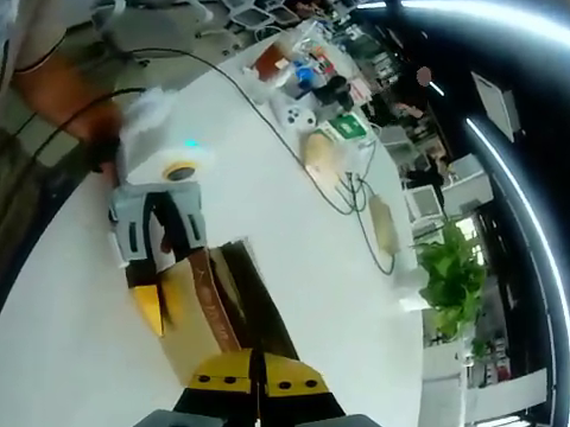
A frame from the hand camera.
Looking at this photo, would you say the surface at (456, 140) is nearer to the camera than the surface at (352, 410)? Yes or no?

no

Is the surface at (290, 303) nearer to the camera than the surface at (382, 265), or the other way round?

surface at (290, 303)

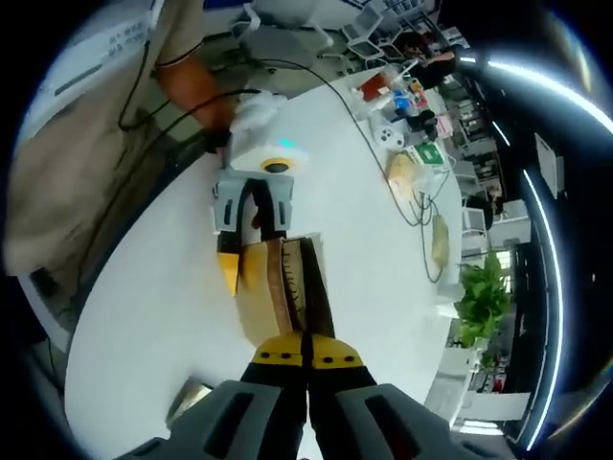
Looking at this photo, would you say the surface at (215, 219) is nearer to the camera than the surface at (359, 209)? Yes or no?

yes

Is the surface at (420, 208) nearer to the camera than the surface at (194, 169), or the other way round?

surface at (194, 169)

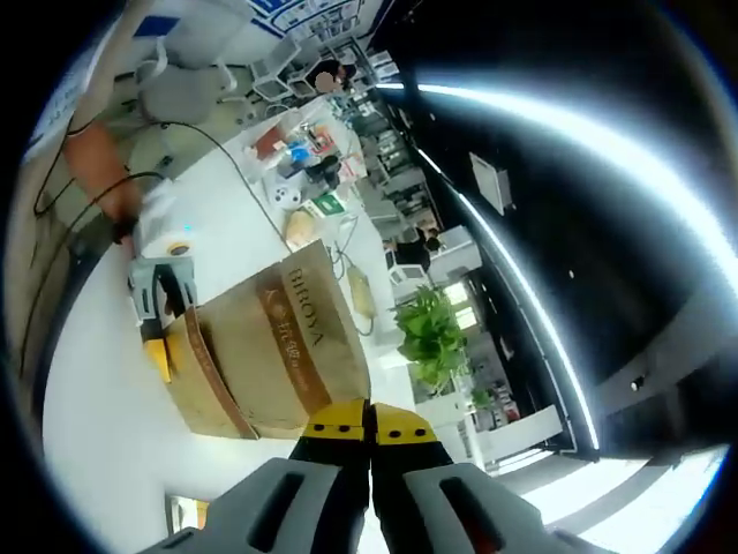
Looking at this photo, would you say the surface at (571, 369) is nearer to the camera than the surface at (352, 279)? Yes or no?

no

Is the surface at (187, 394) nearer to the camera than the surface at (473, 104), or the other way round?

surface at (187, 394)

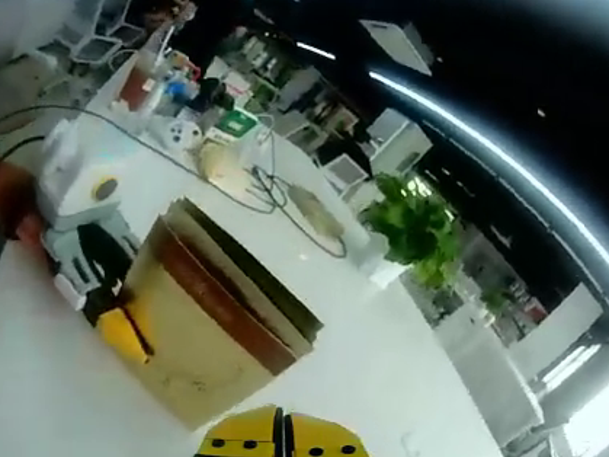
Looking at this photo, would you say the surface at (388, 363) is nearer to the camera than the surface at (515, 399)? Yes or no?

yes

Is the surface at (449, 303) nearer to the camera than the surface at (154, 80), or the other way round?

surface at (154, 80)

